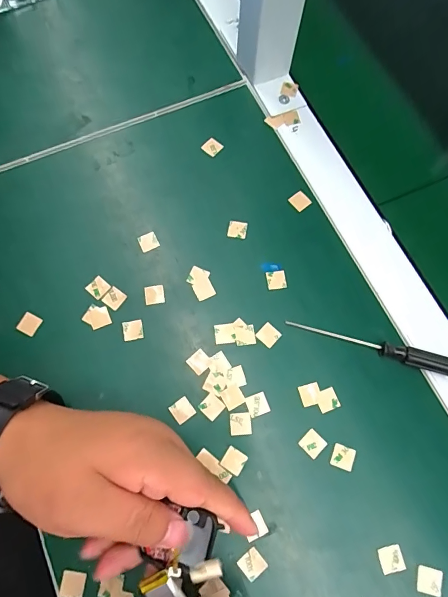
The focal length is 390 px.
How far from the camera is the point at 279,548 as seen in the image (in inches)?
10.38

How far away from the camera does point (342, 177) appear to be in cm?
38.3

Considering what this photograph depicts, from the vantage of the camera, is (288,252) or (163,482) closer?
(163,482)

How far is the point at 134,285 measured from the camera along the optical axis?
0.320m

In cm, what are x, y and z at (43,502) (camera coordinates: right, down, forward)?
(-9.1, 10.3, 19.6)

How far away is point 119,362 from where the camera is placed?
0.302 meters

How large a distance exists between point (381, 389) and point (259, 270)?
13.1 centimetres

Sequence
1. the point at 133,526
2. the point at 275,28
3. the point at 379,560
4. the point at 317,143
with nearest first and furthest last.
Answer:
the point at 133,526
the point at 379,560
the point at 275,28
the point at 317,143

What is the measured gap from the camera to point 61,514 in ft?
0.632

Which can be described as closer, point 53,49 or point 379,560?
point 379,560

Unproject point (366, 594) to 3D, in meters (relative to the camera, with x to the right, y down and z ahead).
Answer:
(0.093, 0.194, 0.257)

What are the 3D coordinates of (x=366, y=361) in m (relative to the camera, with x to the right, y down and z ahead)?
(0.109, 0.048, 0.301)

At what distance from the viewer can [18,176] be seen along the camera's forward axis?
35.4 centimetres

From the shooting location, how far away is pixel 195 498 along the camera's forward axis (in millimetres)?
218

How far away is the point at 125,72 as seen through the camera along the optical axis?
38.8 centimetres

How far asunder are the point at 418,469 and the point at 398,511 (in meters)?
0.032

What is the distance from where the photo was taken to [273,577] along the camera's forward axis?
259 millimetres

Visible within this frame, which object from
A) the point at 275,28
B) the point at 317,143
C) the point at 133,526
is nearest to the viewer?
the point at 133,526

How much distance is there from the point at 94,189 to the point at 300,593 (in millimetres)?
347

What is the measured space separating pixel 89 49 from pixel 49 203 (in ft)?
0.565

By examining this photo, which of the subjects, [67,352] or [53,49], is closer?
[67,352]

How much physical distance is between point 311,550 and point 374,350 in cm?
14.7

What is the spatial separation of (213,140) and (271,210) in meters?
0.086
